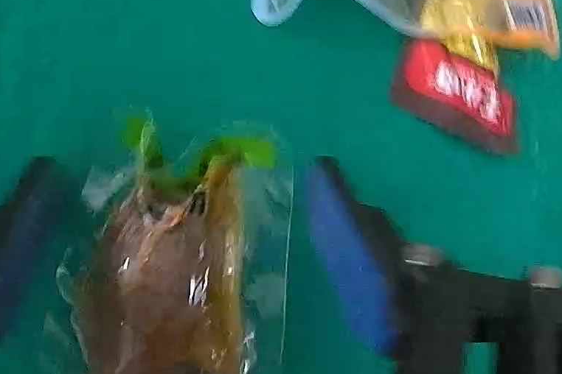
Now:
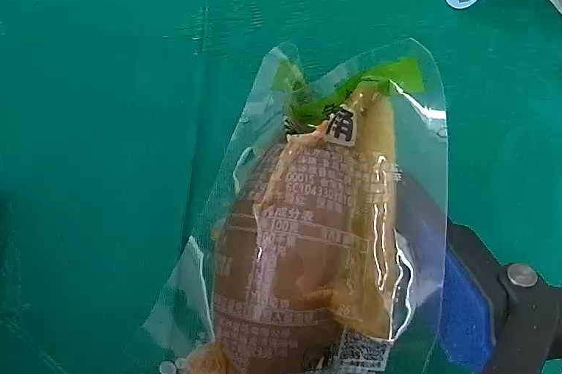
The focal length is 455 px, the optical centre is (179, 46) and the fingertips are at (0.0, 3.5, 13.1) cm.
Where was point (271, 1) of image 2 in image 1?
[50, 24]
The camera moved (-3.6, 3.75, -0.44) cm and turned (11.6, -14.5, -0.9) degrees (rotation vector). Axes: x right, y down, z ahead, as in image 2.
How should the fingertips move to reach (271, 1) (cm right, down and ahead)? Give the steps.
Same point in image 1: (50, 24)
Lens distortion: small
Without the rotation = (50, 24) rotated by (-11.6, 14.5, 0.9) degrees = (168, 115)
Shift in y = 115 − 1 = 114 px
Pixels from centre = 115 − 46 = 69 px
Depth = (focal length × move down − pixels from centre × move ahead) / shift = (455 × 3.75 − 69 × (-0.44)) / 114 = (1706.25 − (-30.36)) / 114 = 1736.61 / 114 = 15.2 cm
Right of the camera = (x − centre x) × depth / focal length = (271 − 179) × 15.2 / 455 = 3.1 cm
Down from the camera = (y − centre y) × depth / focal length = (1 − 46) × 15.2 / 455 = -1.5 cm
Offset = (right, down, depth) − fingertips = (3.1, -1.5, 15.2) − (0.0, 3.5, 13.1) = (3.1, -5.0, 2.1) cm
Between the fingers? no
